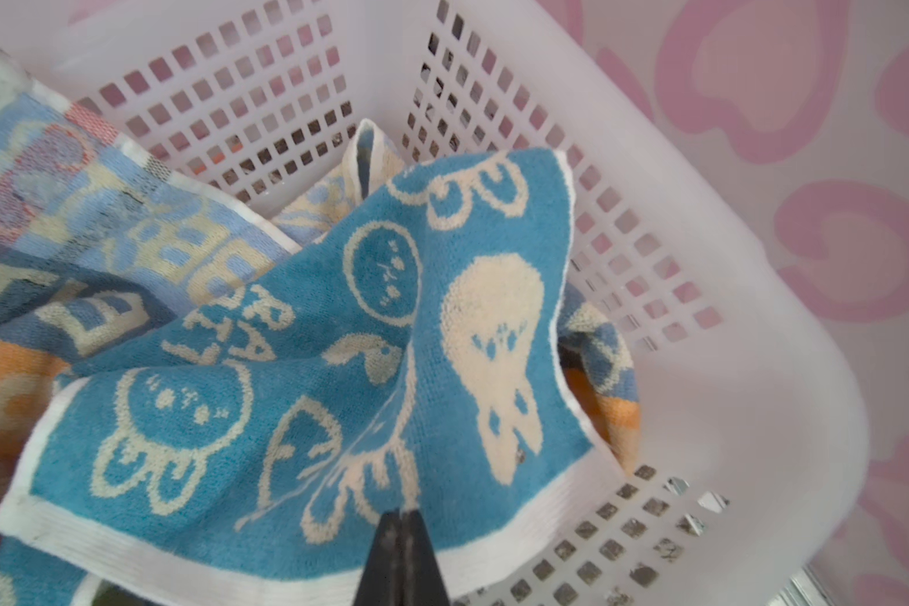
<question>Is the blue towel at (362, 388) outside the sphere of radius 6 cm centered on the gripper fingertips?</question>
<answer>Yes.</answer>
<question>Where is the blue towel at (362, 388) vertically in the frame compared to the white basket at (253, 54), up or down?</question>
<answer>Down.</answer>
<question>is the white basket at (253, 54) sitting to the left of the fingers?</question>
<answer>Yes.</answer>
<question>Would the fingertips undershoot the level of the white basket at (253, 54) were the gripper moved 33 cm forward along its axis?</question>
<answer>No.</answer>
